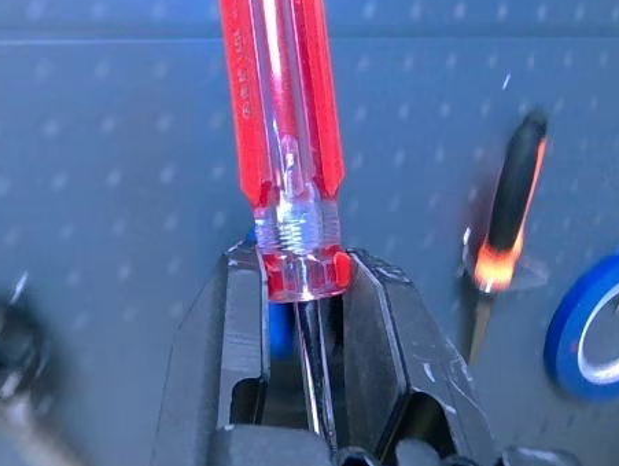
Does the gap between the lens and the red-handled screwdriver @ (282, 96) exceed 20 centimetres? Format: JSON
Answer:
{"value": false}
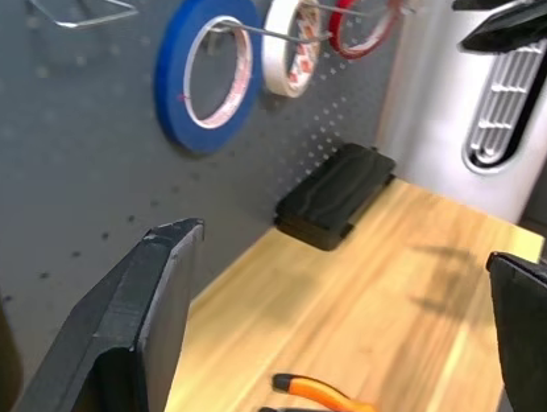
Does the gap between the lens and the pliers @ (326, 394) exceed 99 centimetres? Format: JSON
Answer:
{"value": false}
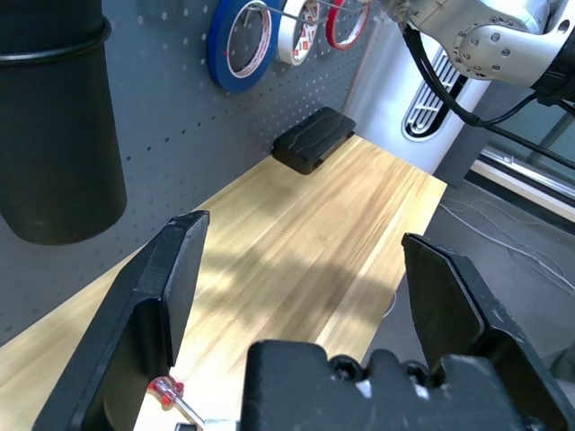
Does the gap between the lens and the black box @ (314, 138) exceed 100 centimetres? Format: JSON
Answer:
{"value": false}
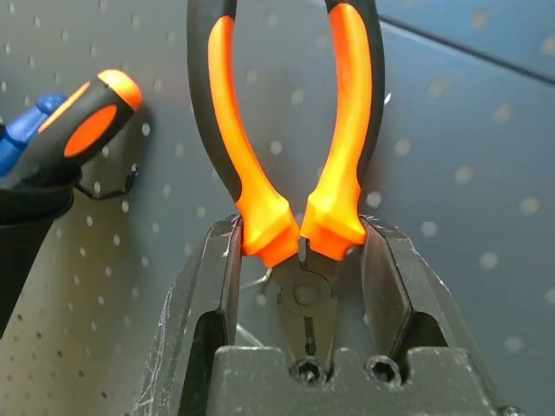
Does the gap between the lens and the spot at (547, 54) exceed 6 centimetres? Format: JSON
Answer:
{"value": true}
